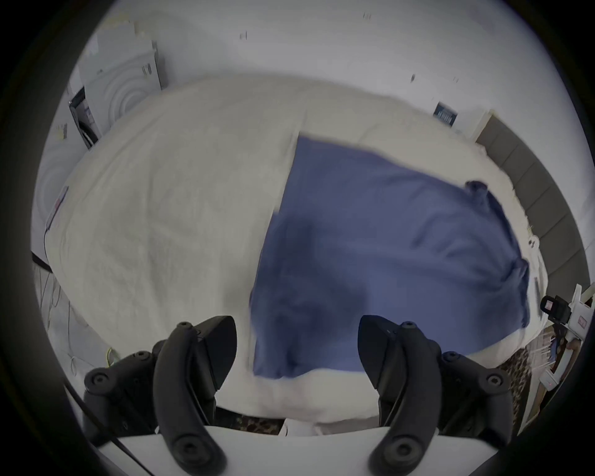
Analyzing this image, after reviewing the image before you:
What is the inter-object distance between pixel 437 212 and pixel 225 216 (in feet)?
1.08

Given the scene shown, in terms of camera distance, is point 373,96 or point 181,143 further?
point 373,96

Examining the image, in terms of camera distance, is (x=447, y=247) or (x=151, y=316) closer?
(x=151, y=316)

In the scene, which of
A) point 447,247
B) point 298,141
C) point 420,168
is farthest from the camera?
point 420,168

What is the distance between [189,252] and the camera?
0.592ft

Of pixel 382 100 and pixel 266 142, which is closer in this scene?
pixel 266 142

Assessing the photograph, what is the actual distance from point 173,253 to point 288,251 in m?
0.14

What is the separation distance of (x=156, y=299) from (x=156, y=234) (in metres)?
0.09

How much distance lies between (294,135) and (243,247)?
240mm

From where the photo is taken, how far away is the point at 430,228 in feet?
0.71

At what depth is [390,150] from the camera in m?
0.32

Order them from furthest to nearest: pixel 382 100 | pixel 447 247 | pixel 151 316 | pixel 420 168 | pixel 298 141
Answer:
pixel 382 100
pixel 420 168
pixel 298 141
pixel 447 247
pixel 151 316

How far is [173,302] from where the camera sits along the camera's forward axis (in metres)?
0.15

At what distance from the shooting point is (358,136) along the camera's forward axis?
328mm

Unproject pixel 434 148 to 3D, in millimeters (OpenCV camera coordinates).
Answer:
(428, -282, 392)

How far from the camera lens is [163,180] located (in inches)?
8.91

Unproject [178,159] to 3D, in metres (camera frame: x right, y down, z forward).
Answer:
(-0.218, -0.143, 0.250)

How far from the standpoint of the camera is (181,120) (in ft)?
1.07

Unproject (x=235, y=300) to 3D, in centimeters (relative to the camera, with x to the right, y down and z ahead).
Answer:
(-6.4, 6.3, 16.4)

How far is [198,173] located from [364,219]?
0.842ft

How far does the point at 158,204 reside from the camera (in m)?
0.20

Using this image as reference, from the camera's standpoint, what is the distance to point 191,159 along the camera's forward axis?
0.824 feet

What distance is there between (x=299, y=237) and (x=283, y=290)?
2.42 inches
